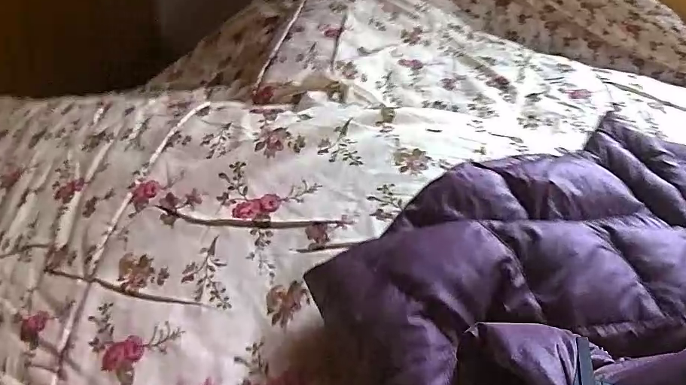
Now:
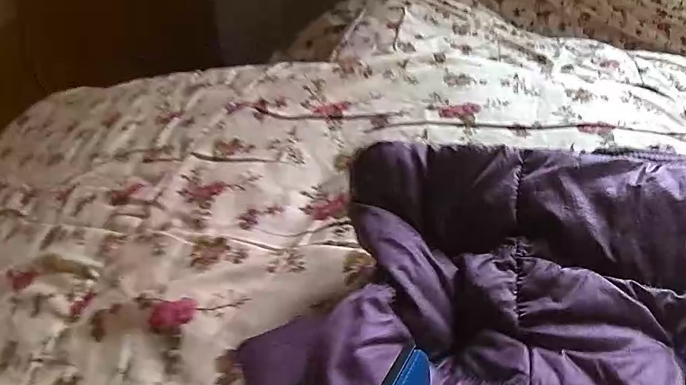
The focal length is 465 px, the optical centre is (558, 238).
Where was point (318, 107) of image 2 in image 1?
[239, 203]
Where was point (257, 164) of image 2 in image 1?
[174, 307]
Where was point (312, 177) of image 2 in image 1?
[245, 329]
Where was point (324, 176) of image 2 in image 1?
[259, 328]
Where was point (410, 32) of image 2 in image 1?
[351, 44]
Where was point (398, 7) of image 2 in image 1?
[340, 6]
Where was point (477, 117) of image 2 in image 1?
hidden
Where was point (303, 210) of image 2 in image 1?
out of view
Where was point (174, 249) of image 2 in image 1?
out of view
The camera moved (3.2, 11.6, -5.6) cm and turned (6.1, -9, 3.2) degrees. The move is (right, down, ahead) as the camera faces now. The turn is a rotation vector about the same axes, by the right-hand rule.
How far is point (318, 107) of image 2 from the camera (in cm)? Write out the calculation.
Match in image 1: (239, 203)
Lens distortion: too large to triangulate
Estimated depth: about 30.9 cm
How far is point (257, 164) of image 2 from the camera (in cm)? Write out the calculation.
Match in image 1: (174, 307)
Lens distortion: too large to triangulate
Estimated depth: about 25.7 cm
